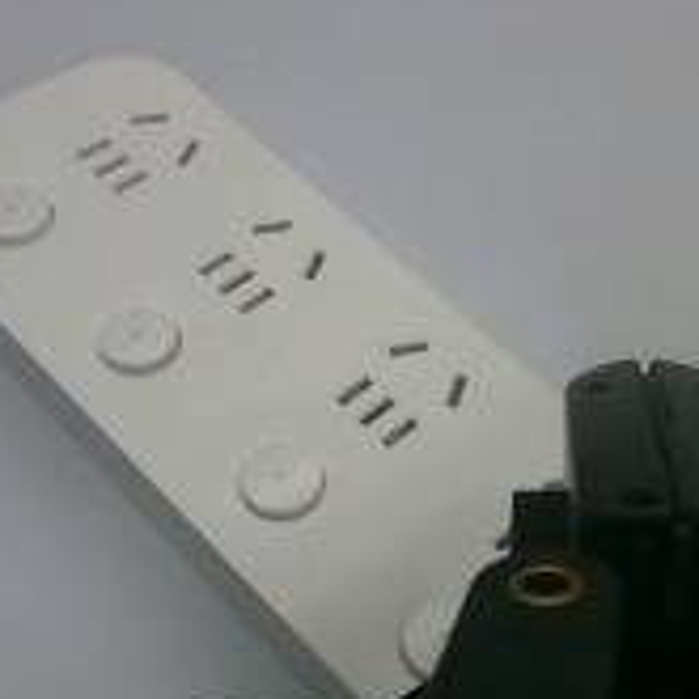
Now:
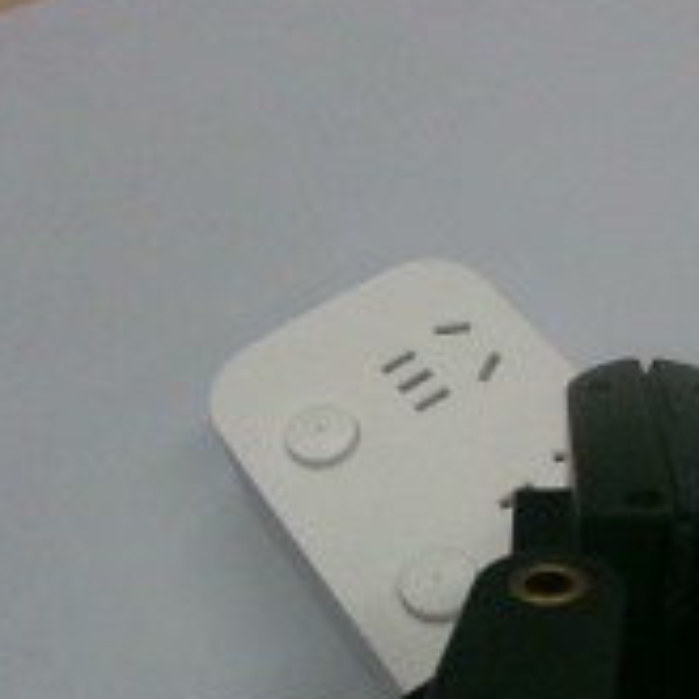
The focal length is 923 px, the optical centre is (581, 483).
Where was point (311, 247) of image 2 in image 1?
[10, 67]
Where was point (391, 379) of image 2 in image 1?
[86, 164]
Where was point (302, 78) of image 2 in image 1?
out of view
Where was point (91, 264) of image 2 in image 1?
out of view
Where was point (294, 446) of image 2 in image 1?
out of view
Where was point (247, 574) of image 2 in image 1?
out of view
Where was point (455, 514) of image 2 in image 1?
[155, 281]
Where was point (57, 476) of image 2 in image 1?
out of view
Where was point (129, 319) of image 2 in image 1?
out of view
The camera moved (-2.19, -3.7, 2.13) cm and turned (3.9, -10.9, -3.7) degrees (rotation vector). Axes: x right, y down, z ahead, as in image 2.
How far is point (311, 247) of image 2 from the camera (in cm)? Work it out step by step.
Same point in image 1: (10, 67)
Lens distortion: too large to triangulate
Estimated depth ≈ 25.6 cm
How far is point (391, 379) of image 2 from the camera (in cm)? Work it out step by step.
Same point in image 1: (86, 164)
Lens distortion: small
With the camera's turn undone = (86, 164) rotated by (-3.9, 10.9, 3.7) degrees = (318, 231)
Disparity in y = 231 − 379 = -148 px
Pixels from centre = 231 − 483 = -252 px
Depth = (focal length × move down − pixels from centre × move ahead) / disparity = (923 × (-3.7) − (-252) × 2.13) / (-148) = (-3415.1 − (-536.76)) / (-148) = -2878.34 / (-148) = 19.4 cm
